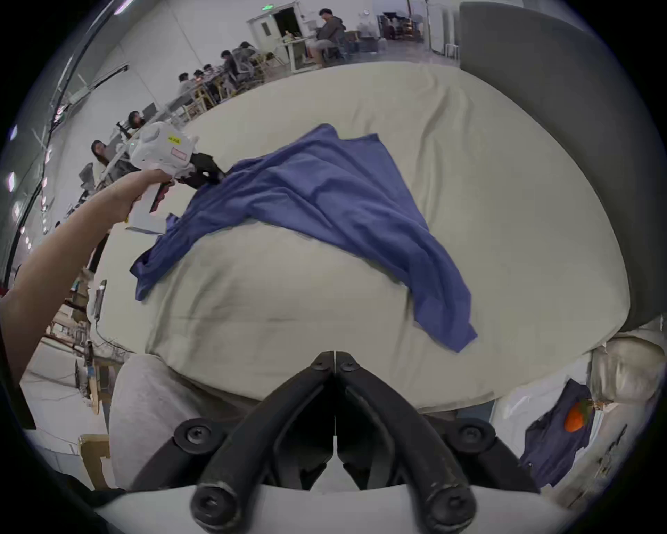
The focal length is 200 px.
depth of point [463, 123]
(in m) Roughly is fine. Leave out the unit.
0.31
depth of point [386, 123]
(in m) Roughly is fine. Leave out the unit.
0.34
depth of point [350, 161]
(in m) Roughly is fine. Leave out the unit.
0.31
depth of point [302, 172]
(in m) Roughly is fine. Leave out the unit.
0.32
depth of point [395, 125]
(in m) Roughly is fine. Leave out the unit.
0.33
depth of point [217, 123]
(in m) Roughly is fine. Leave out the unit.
0.62
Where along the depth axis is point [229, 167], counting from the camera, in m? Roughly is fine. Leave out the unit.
0.39
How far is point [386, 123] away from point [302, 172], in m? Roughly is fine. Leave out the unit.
0.22
